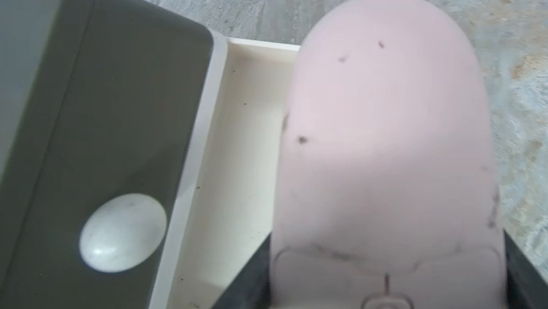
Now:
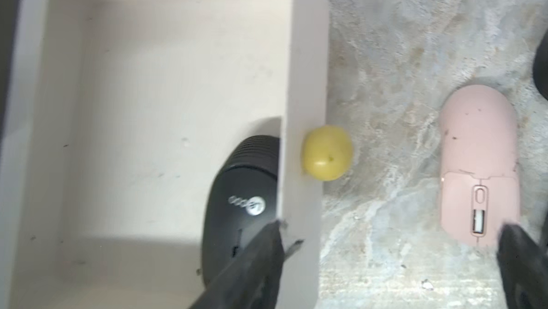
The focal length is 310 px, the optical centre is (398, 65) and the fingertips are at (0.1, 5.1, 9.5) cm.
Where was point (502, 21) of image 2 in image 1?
out of view
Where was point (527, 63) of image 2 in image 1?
out of view
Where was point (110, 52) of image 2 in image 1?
[248, 106]
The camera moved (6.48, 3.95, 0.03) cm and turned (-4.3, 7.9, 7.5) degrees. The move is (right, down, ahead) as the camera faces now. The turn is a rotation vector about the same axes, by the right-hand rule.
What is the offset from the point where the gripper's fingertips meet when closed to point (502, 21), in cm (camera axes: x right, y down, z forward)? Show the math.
Same point in image 1: out of view, so can't triangulate
Estimated depth ≈ 26.0 cm
Right of the camera ≈ 8.7 cm
Down from the camera ≈ -3.5 cm
From the fingertips = (right, down, depth) - fingertips = (8.7, -3.5, 26.0) - (0.1, 5.1, 9.5) = (8.6, -8.6, 16.5) cm
Between the fingers? no
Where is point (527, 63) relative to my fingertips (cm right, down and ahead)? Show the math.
Same point in image 1: out of view, so can't triangulate
Estimated depth ≈ 25.3 cm
Right of the camera = (x - centre x) × depth / focal length = (527 - 398) × 25.3 / 310 = 10.5 cm
Down from the camera = (y - centre y) × depth / focal length = (63 - 65) × 25.3 / 310 = -0.2 cm
From the fingertips = (right, down, depth) - fingertips = (10.5, -0.2, 25.3) - (0.1, 5.1, 9.5) = (10.4, -5.3, 15.8) cm
Between the fingers? no
